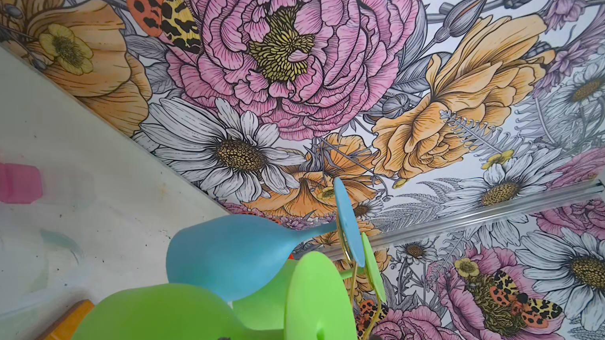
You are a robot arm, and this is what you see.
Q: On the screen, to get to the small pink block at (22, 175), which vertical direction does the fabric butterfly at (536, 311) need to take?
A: up
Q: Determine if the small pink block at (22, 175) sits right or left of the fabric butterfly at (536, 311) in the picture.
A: left
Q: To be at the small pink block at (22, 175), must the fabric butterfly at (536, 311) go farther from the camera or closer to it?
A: closer
